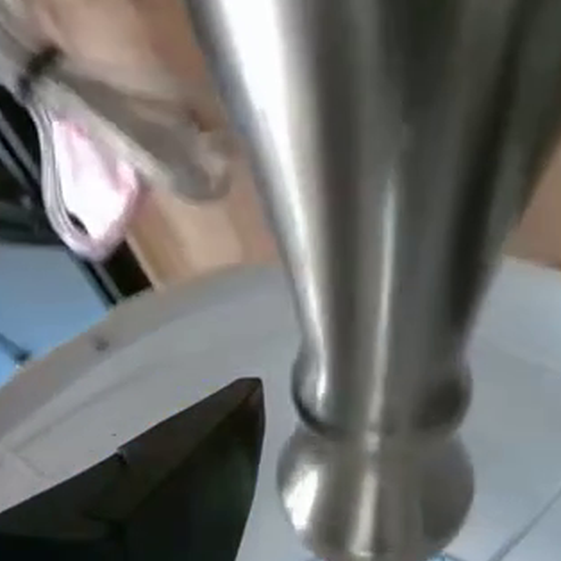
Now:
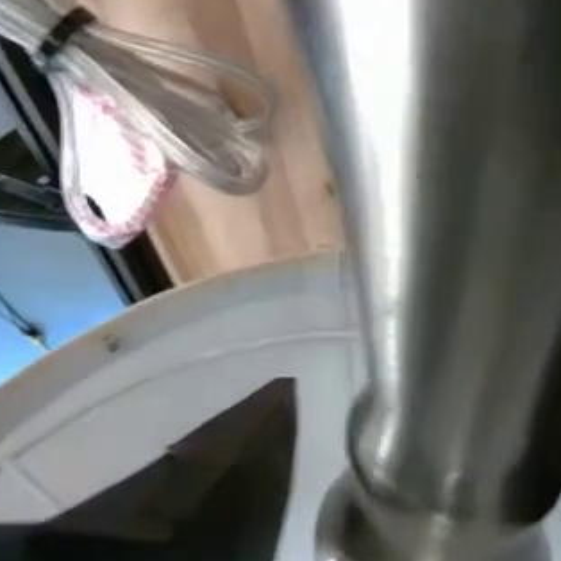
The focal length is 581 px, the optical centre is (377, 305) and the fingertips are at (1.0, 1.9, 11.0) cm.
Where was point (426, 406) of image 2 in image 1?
[347, 349]
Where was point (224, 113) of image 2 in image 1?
[189, 128]
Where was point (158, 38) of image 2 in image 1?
[125, 65]
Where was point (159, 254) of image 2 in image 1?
[142, 265]
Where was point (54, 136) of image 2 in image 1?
[36, 162]
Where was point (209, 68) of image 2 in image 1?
[174, 89]
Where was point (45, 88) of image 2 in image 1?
[25, 119]
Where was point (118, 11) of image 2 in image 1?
[87, 41]
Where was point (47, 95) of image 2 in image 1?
[27, 125]
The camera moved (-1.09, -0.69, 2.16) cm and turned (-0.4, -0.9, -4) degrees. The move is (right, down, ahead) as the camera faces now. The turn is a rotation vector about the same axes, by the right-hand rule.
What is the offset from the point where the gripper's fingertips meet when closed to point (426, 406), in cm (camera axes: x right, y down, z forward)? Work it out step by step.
Match in image 1: (347, 349)
Lens distortion: small
With the camera's turn undone = (347, 349) rotated by (0.4, 0.9, 4) degrees = (353, 343)
Disparity in x = 353 - 426 = -73 px
Pixels from centre = 353 - 377 = -24 px
Depth = (focal length · move right - pixels from centre · move ahead) / disparity = (581 · (-1.09) - (-24) · 2.16) / (-73) = (-633.29 - (-51.84)) / (-73) = -581.45 / (-73) = 8.0 cm
Right of the camera = (x - centre x) · depth / focal length = (426 - 377) · 8.0 / 581 = 0.7 cm
Down from the camera = (y - centre y) · depth / focal length = (406 - 305) · 8.0 / 581 = 1.4 cm
From the fingertips = (right, down, depth) - fingertips = (0.7, 1.4, 8.0) - (1.0, 1.9, 11.0) = (-0.3, -0.5, -3.0) cm
Would closing now pinch that exact spot? maybe
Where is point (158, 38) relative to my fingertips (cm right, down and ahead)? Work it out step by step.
Match in image 1: (125, 65)
Lens distortion: small
With the camera's turn undone = (125, 65) rotated by (0.4, 0.9, 4) degrees = (152, 45)
Disparity in y = 45 - 38 = 7 px, too small to triangulate
Depth ≈ 21.1 cm
Right of the camera = (x - centre x) · depth / focal length = (158 - 377) · 21.1 / 581 = -8.0 cm
Down from the camera = (y - centre y) · depth / focal length = (38 - 305) · 21.1 / 581 = -9.7 cm
From the fingertips = (right, down, depth) - fingertips = (-8.0, -9.7, 21.1) - (1.0, 1.9, 11.0) = (-9.0, -11.6, 10.1) cm
Would closing now pinch that exact spot? no
